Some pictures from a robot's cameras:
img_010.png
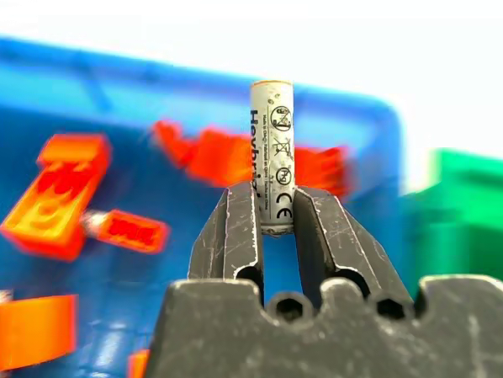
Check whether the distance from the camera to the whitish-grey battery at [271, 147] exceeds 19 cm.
no

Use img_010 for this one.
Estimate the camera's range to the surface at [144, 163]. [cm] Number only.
22.6

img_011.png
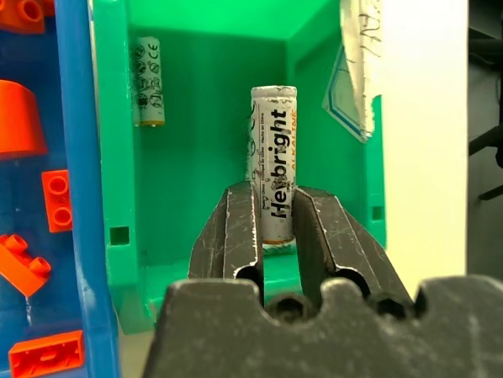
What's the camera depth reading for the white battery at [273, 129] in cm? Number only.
9.9

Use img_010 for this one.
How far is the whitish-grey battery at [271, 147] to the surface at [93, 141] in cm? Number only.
15.2

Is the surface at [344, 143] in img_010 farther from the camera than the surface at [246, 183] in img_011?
yes

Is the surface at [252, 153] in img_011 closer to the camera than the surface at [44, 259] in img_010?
yes

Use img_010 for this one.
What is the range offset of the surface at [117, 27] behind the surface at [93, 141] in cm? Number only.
5.6

